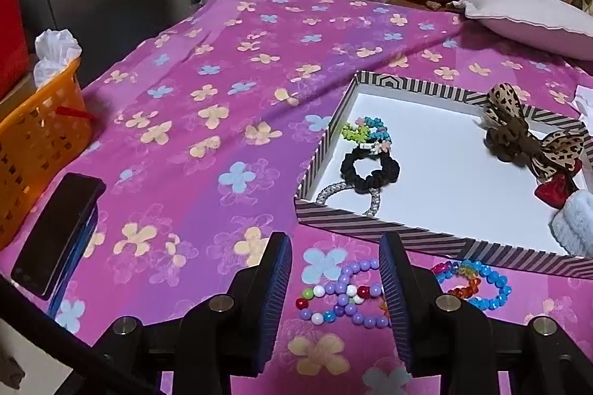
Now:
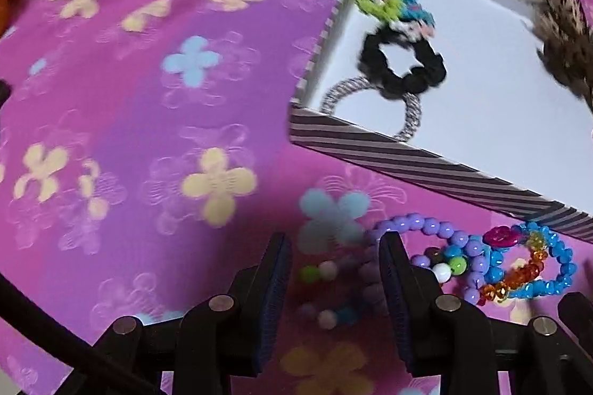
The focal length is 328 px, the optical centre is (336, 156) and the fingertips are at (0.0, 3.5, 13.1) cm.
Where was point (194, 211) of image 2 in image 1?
[240, 261]
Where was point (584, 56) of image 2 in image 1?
[512, 134]
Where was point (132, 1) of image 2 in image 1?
[193, 136]
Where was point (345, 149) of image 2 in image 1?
[330, 223]
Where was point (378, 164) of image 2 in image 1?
[352, 232]
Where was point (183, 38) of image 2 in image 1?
[230, 163]
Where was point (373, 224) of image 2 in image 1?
[347, 267]
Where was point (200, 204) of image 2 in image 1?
[244, 258]
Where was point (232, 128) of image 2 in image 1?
[263, 216]
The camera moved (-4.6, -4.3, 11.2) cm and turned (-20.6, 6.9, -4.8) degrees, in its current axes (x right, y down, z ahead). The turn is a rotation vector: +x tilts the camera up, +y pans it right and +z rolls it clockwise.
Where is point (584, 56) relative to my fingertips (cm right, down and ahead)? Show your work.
In image 1: (512, 134)
Lens distortion: too large to triangulate
Estimated depth ≈ 21.1 cm
Right of the camera ≈ 21.1 cm
Down from the camera ≈ -8.6 cm
From the fingertips = (right, down, depth) − fingertips = (21.1, -8.6, 21.1) − (0.0, 3.5, 13.1) = (21.1, -12.1, 8.0) cm
Between the fingers? no
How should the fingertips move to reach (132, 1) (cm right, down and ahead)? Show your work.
In image 1: (193, 136)
Lens distortion: too large to triangulate
Estimated depth ≈ 20.2 cm
Right of the camera ≈ -16.3 cm
Down from the camera ≈ -12.4 cm
From the fingertips = (right, down, depth) − fingertips = (-16.3, -12.4, 20.2) − (0.0, 3.5, 13.1) = (-16.3, -15.9, 7.1) cm
Between the fingers? no
